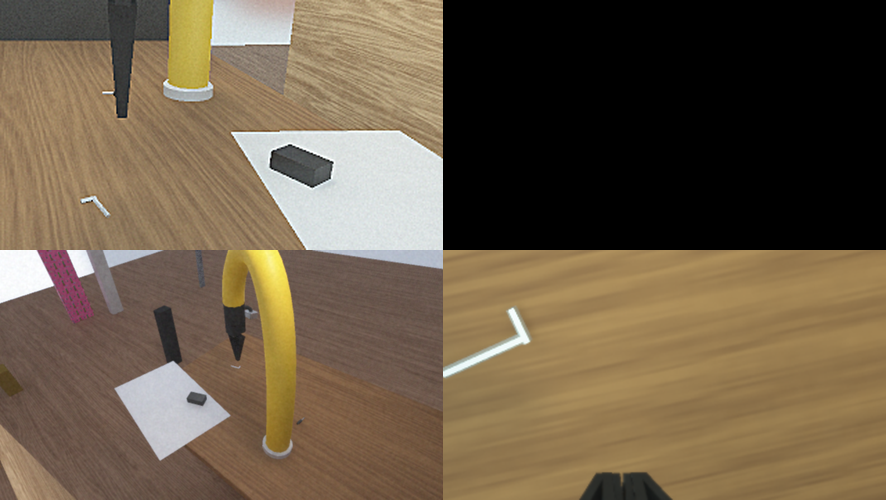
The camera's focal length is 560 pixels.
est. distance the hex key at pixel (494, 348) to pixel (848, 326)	0.152 meters.
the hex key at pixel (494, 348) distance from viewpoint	0.223 meters.
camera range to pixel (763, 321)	0.245 meters.
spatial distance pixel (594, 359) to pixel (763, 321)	0.074 meters.
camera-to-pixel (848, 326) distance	0.253 meters.
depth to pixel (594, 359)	0.236 meters.
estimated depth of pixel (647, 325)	0.236 meters.
